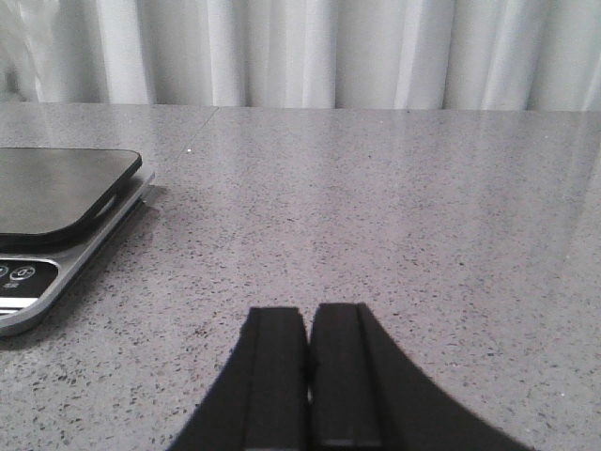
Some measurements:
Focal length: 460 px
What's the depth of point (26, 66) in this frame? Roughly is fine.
0.71 m, roughly.
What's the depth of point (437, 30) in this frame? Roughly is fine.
0.65 m, roughly.
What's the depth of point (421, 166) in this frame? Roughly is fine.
0.47 m, roughly.
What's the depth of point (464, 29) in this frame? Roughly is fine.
0.66 m, roughly.
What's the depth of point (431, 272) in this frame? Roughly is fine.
0.30 m, roughly.
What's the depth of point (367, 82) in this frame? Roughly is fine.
0.70 m, roughly.
